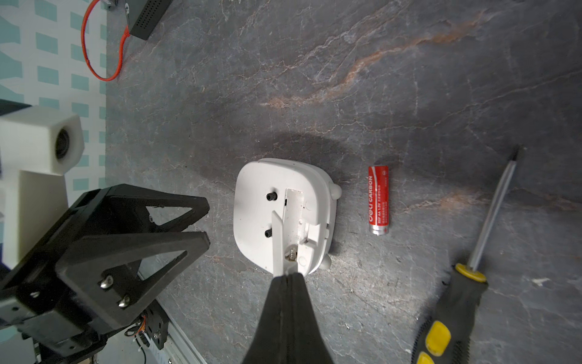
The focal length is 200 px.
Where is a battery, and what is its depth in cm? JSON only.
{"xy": [376, 171], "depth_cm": 14.8}
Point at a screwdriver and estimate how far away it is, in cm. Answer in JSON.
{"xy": [441, 344], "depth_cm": 12.4}
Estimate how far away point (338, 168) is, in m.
0.176
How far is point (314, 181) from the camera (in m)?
0.154
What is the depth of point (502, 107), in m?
0.119
